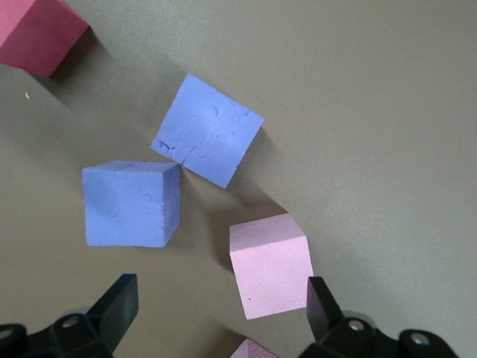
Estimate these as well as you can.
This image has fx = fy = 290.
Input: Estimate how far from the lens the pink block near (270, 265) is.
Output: 220 mm
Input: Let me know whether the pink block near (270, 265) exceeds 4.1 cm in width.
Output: yes
